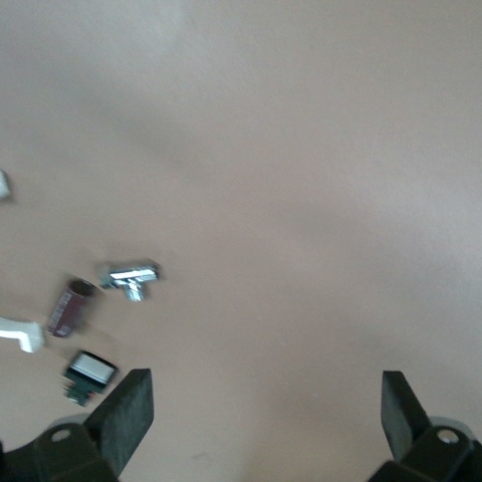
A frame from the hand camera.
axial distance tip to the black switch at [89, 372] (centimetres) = 27
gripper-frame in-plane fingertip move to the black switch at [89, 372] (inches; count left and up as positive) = [9, -4]
